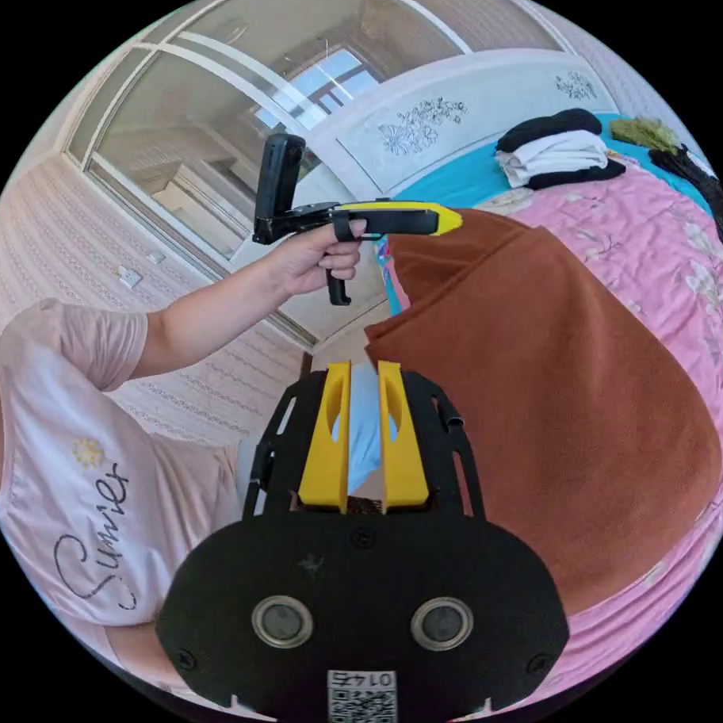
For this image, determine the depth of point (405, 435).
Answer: 77 millimeters.
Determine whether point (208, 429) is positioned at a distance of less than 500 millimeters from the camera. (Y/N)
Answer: N.
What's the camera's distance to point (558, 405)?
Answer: 164 millimeters.
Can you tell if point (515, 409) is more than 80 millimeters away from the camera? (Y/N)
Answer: Y.
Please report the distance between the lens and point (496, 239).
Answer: 298 millimeters.
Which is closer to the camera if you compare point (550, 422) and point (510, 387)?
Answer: Point (550, 422).
